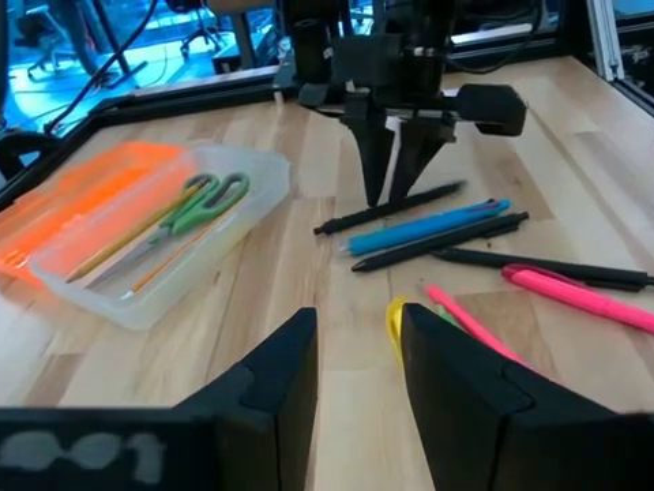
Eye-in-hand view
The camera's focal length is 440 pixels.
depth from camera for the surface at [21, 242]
Measured from the camera, the surface at [21, 242] is 17.3 in away.
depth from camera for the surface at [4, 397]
Measured from the camera, the surface at [4, 397] is 11.7 in away.
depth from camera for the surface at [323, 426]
Measured from the camera, the surface at [323, 426] is 9.5 in away.
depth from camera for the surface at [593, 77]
Measured from the camera, the surface at [593, 77] is 21.4 in away.
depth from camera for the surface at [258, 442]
Measured from the camera, the surface at [258, 442] is 1.8 in away.
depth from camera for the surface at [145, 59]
Measured from the camera, the surface at [145, 59] is 154.5 in away.
